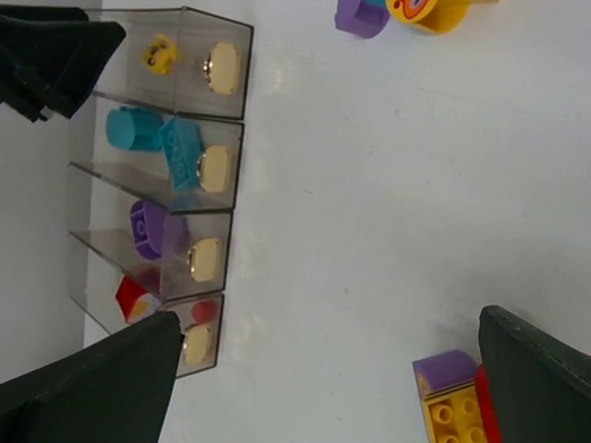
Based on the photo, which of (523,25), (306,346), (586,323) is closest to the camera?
(586,323)

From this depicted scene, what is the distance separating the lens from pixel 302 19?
15.85 inches

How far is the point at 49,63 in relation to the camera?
391 millimetres

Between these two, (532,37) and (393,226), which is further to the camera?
(393,226)

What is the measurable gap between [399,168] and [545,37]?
0.116 m

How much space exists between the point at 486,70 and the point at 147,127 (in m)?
0.363

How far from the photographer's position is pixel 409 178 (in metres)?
0.337

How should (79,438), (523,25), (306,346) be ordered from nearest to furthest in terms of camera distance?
(79,438) → (523,25) → (306,346)

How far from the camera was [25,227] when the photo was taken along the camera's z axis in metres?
0.756

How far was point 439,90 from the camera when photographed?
1.041 feet

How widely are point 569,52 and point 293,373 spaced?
0.310 meters

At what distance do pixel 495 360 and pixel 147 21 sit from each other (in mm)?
527

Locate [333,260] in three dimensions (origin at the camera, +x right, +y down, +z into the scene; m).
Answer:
(0.029, 0.029, 0.391)

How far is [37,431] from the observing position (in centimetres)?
8.3

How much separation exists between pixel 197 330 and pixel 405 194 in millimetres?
239

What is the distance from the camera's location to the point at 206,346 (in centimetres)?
48.6

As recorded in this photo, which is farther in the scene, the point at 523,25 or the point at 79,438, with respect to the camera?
the point at 523,25

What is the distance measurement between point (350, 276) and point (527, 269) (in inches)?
5.29

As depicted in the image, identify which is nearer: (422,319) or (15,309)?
(422,319)

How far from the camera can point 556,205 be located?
26.7cm

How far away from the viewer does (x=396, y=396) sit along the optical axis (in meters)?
0.352

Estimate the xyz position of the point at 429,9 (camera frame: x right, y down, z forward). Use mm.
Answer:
(73, -116, 284)

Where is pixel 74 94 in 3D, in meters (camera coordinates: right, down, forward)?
(-0.163, -0.094, 0.409)
